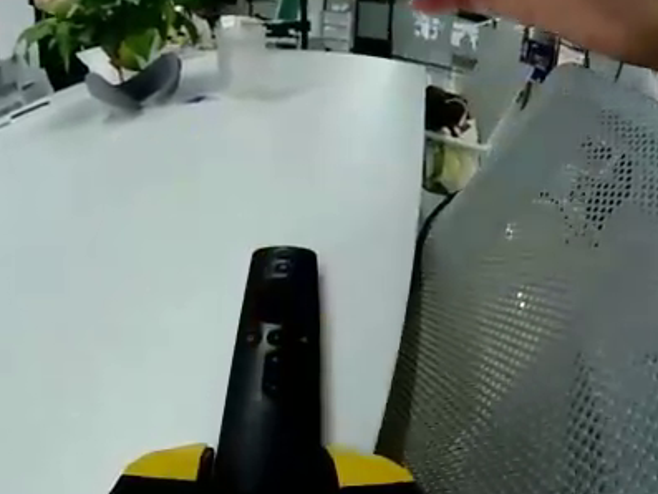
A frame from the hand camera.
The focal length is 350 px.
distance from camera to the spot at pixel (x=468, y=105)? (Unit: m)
1.205 metres.
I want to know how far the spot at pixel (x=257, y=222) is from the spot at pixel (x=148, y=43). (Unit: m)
0.482 metres.
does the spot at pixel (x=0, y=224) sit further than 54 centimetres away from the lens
Nope.
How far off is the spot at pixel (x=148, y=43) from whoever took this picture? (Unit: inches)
18.7 inches.
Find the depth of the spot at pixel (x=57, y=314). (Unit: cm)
15.5 centimetres.
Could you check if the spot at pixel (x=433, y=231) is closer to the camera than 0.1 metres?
Nope.
